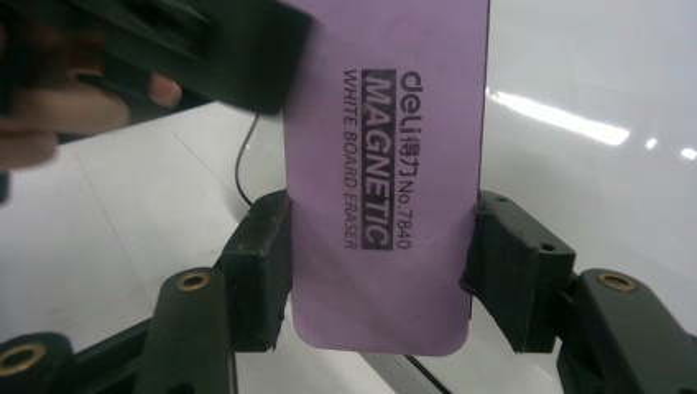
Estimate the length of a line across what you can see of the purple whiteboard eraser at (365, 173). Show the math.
Physical span ≈ 4.8 cm
Endpoints: (288, 169), (477, 179)
Span in pixels = sqrt((477 - 288)^2 + (179 - 169)^2) = 189 px
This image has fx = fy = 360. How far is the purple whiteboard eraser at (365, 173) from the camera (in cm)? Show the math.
Depth = focal length * physical span / span in pixels = 360 * 4.8 / 189 = 9.1 cm
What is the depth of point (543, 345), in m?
0.072
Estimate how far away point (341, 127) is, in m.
0.090
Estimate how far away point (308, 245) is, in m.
0.097
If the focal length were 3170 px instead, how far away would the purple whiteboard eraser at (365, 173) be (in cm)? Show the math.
Depth = focal length * physical span / span in pixels = 3170 * 4.8 / 189 = 80.5 cm
